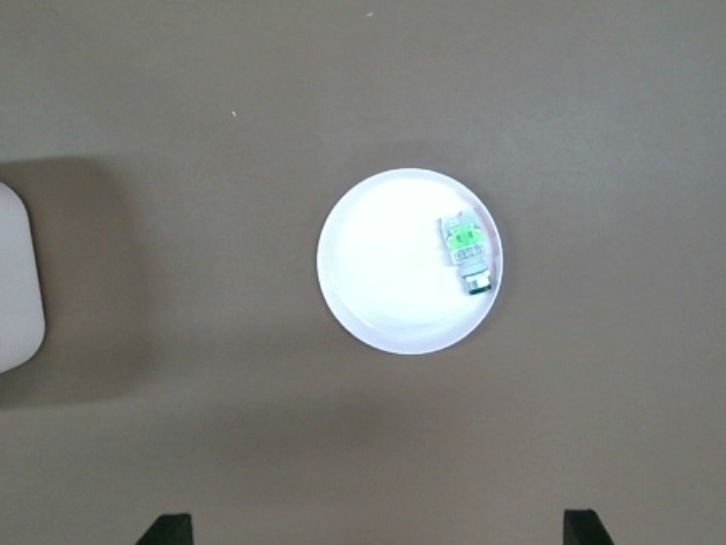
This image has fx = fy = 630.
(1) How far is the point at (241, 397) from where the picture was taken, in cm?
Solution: 66.4
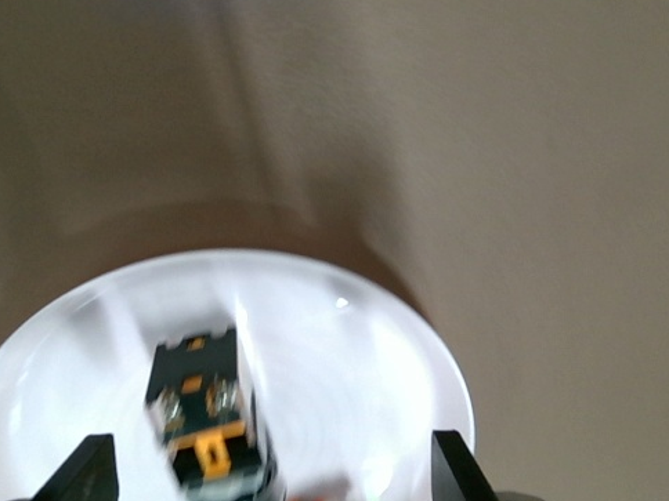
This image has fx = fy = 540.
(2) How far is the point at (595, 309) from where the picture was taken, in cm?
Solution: 20.8
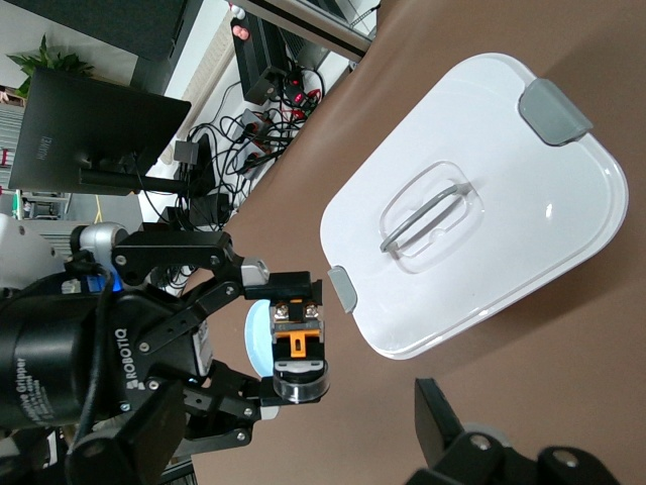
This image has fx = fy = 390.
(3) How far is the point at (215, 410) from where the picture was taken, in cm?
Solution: 24.1
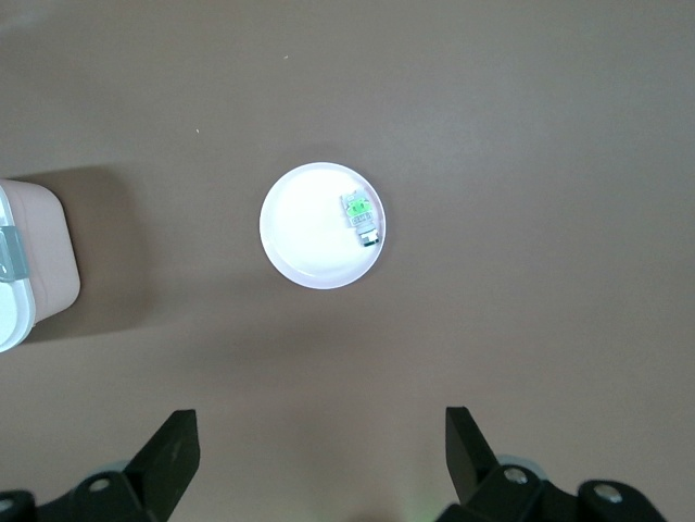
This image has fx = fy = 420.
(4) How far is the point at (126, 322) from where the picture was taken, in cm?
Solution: 65.6
